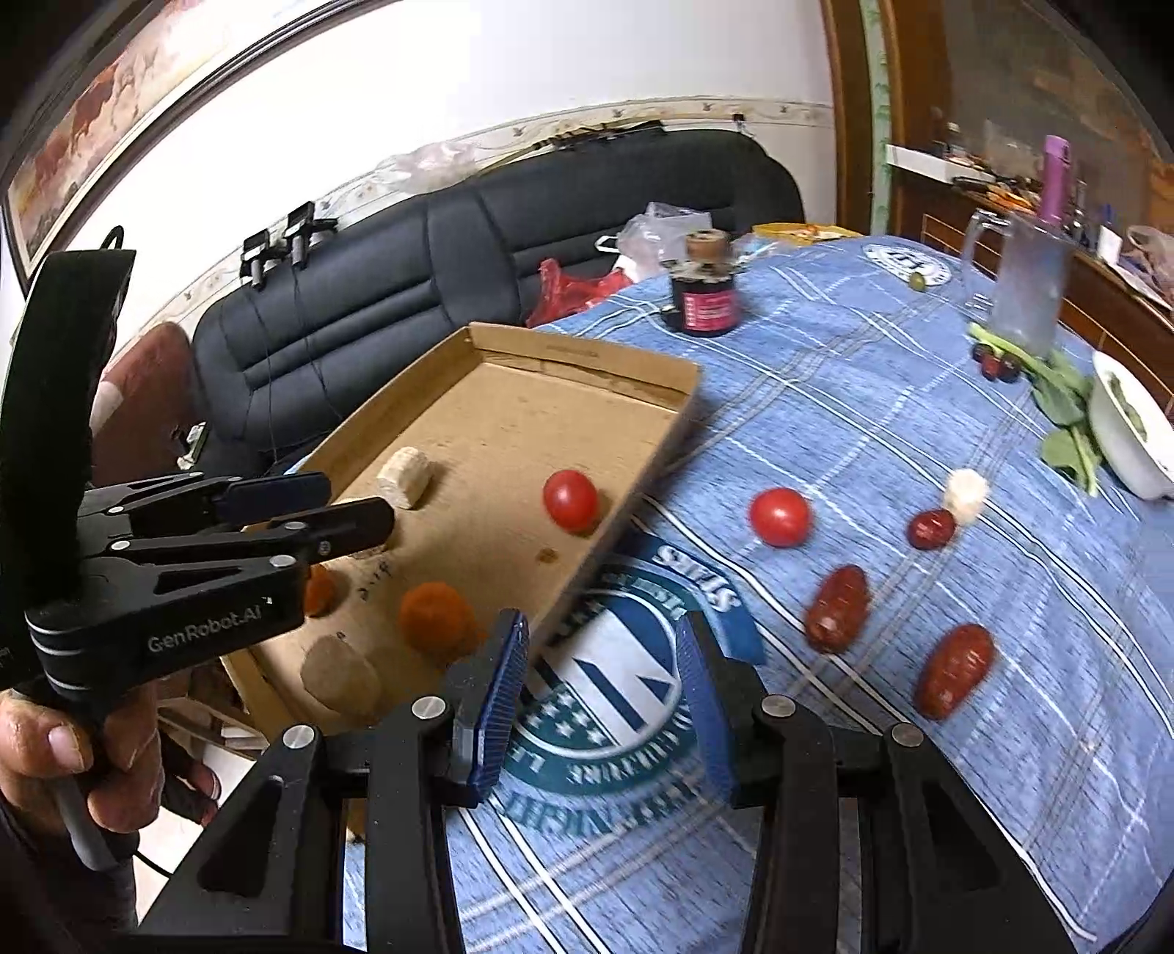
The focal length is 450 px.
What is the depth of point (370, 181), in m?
0.91
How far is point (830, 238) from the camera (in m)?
0.94
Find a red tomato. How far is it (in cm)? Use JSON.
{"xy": [780, 514], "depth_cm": 20.6}
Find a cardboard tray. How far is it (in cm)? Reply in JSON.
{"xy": [503, 409], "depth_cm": 31.8}
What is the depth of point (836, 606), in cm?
17.0
